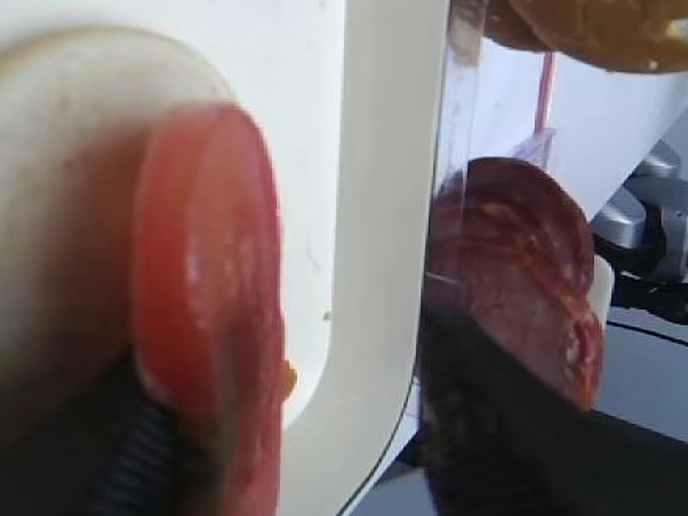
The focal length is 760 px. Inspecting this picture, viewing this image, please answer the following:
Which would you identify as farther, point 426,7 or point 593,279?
point 593,279

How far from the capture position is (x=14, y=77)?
0.322ft

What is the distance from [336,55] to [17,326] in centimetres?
10.8

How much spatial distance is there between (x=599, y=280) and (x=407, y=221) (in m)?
0.08

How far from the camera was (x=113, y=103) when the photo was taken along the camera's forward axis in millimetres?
111

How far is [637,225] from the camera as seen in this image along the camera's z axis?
2.958 feet

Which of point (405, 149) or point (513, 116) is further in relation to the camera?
point (513, 116)

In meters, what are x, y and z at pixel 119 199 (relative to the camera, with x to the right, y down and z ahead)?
(-0.035, -0.009, 0.117)

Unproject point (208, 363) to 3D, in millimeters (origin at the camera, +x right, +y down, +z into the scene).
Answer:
(-19, 15, 108)

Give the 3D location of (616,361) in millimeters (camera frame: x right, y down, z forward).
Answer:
(636, 239, 1868)

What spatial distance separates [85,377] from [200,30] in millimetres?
66

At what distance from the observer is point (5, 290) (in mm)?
104

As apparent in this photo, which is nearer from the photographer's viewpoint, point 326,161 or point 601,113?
point 326,161

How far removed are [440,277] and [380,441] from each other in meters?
0.05

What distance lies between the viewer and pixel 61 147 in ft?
0.34

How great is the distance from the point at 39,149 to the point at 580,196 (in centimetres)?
41.4

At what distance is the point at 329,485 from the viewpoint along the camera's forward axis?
21.1 cm

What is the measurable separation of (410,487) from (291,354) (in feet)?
0.72

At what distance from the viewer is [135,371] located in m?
0.10

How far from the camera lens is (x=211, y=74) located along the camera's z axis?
0.13 meters

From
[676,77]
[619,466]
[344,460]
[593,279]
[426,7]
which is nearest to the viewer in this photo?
[619,466]

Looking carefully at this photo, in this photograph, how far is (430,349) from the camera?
0.366 ft

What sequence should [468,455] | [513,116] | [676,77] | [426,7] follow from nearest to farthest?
1. [468,455]
2. [426,7]
3. [513,116]
4. [676,77]
